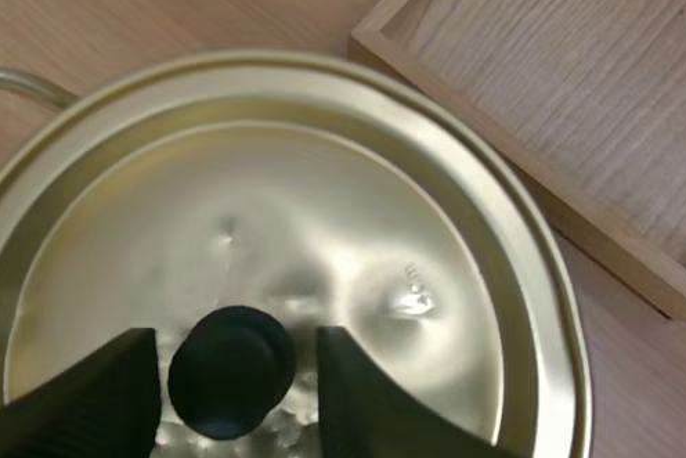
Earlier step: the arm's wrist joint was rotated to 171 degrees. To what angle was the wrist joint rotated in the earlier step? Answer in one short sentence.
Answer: The wrist joint was rotated to 171 degrees.
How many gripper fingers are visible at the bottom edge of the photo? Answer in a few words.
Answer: Two gripper fingers
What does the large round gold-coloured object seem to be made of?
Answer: It seems to be made of thin, shiny metal.
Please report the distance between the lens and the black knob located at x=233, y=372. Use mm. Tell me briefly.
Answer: The camera is 110 mm from the black knob located at x=233, y=372.
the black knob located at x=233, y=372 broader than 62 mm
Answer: no
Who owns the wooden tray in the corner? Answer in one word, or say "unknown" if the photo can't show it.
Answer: Unknown
